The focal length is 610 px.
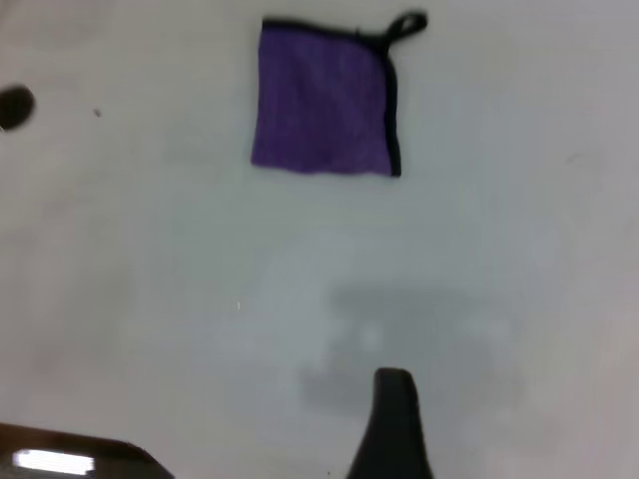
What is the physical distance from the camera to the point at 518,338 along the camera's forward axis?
45.5 cm

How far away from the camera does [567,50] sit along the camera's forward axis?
1.592 feet

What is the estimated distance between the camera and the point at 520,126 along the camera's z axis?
0.476m

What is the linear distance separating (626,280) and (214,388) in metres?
0.318

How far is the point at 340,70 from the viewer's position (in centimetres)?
47.0

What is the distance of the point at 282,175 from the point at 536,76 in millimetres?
215

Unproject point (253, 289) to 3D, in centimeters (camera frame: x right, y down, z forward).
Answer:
(-4.6, 3.4, 45.8)

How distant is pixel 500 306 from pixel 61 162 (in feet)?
1.155

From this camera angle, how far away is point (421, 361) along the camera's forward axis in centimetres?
45.3

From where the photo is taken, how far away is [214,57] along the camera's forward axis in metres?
0.483

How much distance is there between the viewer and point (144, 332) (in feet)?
1.491

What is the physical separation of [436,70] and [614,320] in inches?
9.21

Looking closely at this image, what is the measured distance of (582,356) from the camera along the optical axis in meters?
0.454

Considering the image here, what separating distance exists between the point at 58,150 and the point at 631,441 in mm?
481

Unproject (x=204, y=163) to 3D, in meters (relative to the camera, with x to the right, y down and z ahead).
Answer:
(-0.085, -0.063, 0.471)

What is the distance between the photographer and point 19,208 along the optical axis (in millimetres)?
466

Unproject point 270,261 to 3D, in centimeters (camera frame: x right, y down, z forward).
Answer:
(-3.3, 1.3, 46.1)

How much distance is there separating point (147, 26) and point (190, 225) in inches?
6.48
